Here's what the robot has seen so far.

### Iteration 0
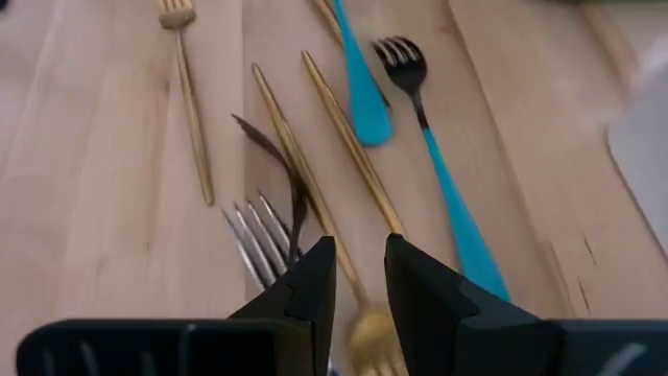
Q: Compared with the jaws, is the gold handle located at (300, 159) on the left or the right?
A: left

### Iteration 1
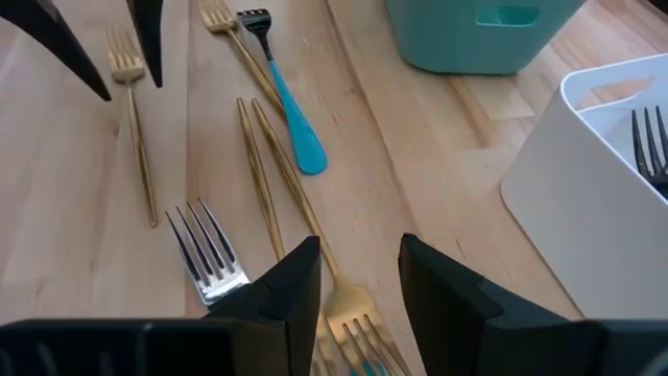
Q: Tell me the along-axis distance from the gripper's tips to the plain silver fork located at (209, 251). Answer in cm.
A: 7.2
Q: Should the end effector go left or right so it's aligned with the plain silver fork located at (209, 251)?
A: left

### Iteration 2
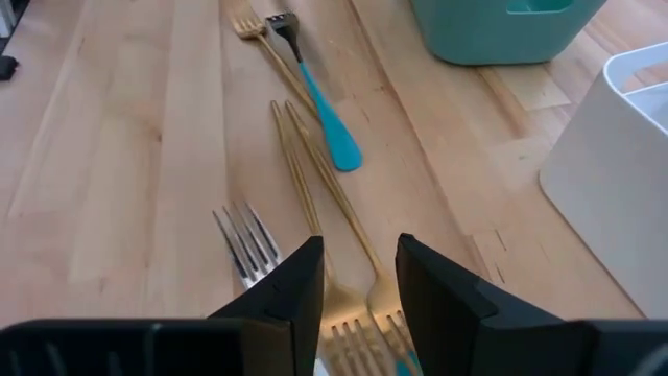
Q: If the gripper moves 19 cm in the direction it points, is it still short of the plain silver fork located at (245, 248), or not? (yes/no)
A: no

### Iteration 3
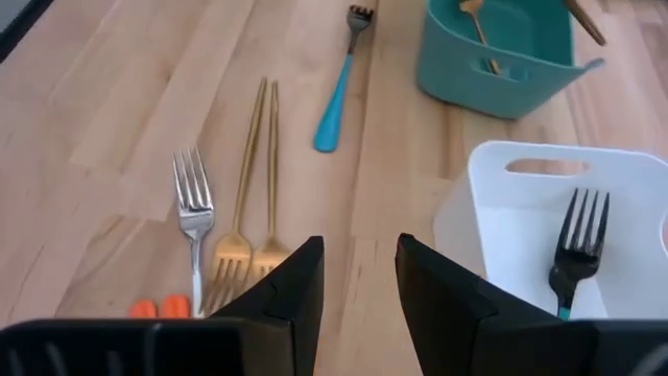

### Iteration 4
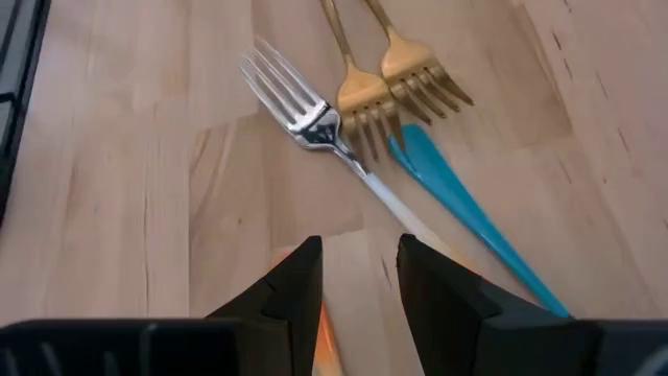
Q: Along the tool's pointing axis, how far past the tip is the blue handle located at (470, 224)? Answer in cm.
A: 2.7

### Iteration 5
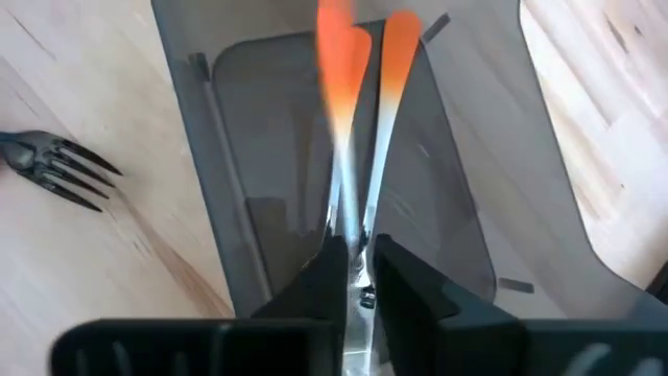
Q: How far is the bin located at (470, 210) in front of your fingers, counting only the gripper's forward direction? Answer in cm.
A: 8.2
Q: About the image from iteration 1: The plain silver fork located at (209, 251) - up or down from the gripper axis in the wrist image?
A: down
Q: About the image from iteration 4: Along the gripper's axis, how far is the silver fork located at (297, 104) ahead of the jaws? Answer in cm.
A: 8.8
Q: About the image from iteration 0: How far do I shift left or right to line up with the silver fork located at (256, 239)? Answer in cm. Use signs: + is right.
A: -4.8
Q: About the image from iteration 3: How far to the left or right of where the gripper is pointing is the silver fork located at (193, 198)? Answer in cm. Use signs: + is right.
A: -11.8
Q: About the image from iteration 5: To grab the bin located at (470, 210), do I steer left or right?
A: right
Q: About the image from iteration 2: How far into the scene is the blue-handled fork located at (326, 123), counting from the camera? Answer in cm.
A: 25.0
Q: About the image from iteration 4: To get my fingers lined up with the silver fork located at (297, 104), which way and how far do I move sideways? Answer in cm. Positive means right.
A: -2.9
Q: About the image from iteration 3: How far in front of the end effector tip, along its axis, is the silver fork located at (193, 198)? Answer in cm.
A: 14.5
